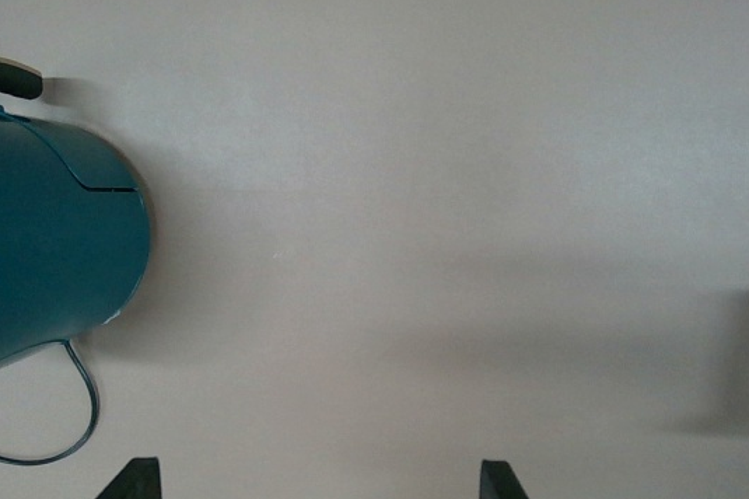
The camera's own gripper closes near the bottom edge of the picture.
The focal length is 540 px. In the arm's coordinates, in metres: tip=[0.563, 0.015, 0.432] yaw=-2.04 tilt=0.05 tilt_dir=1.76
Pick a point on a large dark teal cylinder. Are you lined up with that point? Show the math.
Large dark teal cylinder: pixel (28, 236)
Spot straight below the gripper: (360, 300)
Gap right in the picture ≈ -0.231 m
Gap up in the picture ≈ 0.080 m
Picture right, in the arm's axes = (cos(yaw), sin(yaw)) = (cos(-2.04), sin(-2.04)) = (-0.452, -0.892)
Picture up, in the arm's axes = (-sin(yaw), cos(yaw)) = (0.892, -0.452)
Move = gap right × picture right + gap up × picture up = -0.231 × (-0.452, -0.892) + 0.080 × (0.892, -0.452) = (0.176, 0.170) m
Goal = tip + move = (0.563, 0.015) + (0.176, 0.170) = (0.739, 0.185) m
Length of the move = √(0.176² + 0.170²) = 0.245 m
Lined up (within 0.02 m)? 0.245 ≥ 0.02, so no
